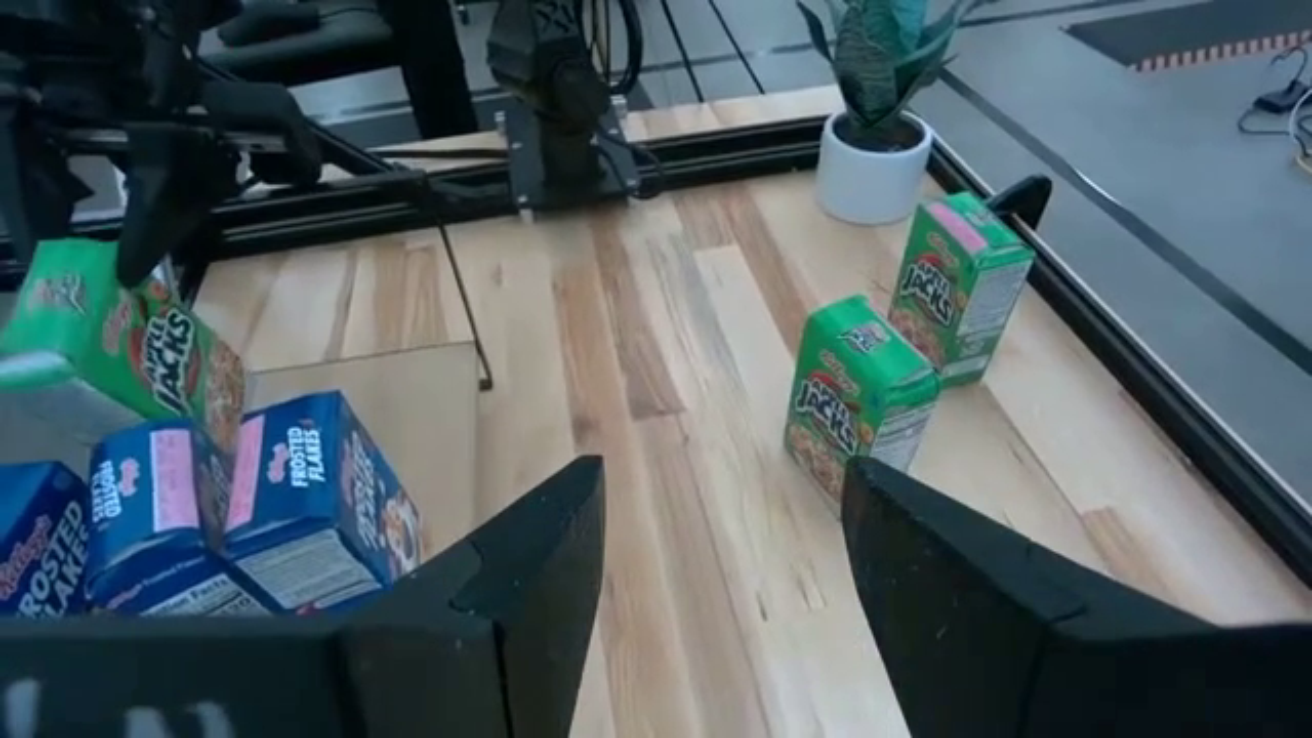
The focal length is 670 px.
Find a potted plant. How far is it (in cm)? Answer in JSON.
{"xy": [890, 50], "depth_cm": 54.4}
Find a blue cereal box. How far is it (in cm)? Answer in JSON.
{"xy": [320, 511], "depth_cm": 24.8}
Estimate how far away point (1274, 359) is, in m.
1.728
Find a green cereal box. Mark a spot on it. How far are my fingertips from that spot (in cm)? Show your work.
Where the fingertips would meet: pixel (729, 487), depth ≈ 10.9 cm
Green cereal box: pixel (864, 380), depth ≈ 35.0 cm
Forward = object depth - fingertip depth = 35.0 - 10.9 = 24.1 cm
Right of the fingertips ≈ 9.4 cm
Down from the fingertips ≈ -1.5 cm
Total distance = sqrt(forward^2 + right^2 + down^2) = sqrt(24.1^2 + 9.4^2 + (-1.5)^2) = 25.9 cm
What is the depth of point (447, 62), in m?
1.010
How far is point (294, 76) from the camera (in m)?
0.924
